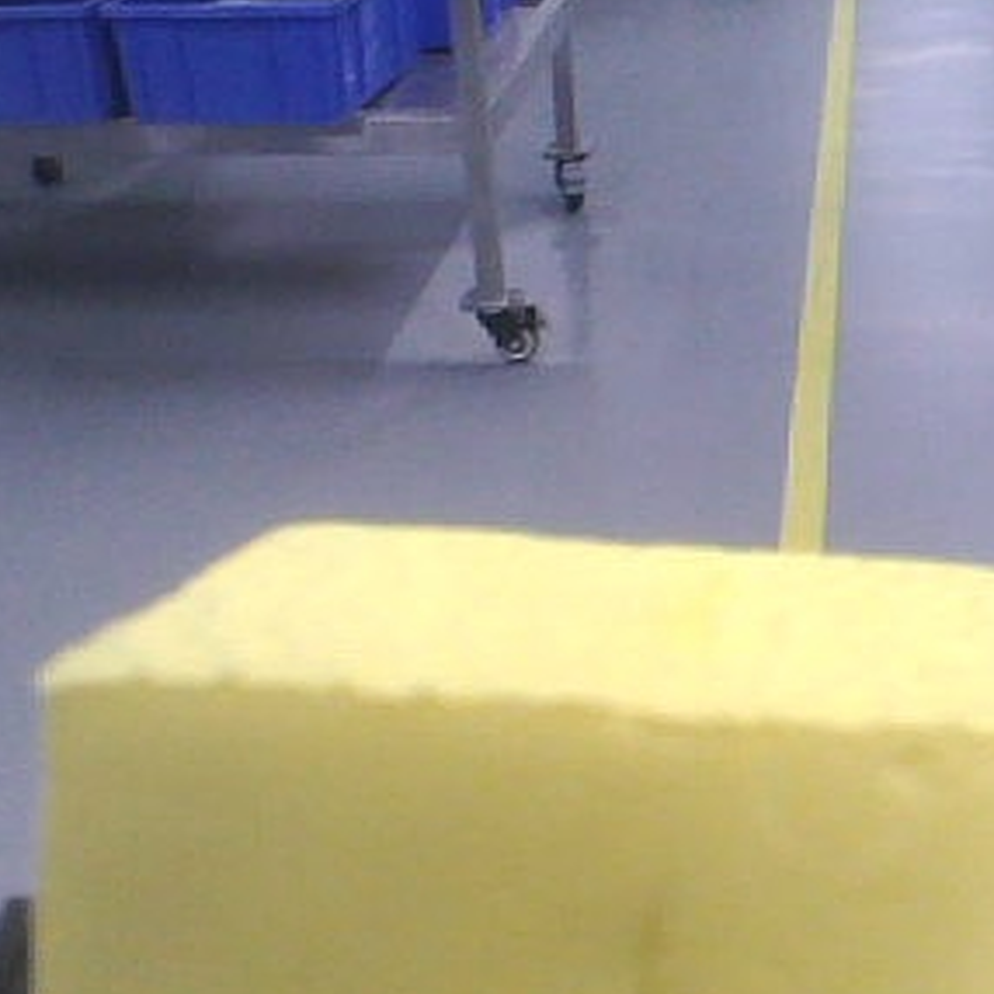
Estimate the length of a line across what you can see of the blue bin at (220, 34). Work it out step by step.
True size ≈ 48.4 cm
Opposite edges: (116, 34), (415, 34)
Size in pixels = 415 − 116 = 299 px
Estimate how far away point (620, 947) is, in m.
0.08
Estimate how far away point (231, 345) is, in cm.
280.8
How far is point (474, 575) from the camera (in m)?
0.09
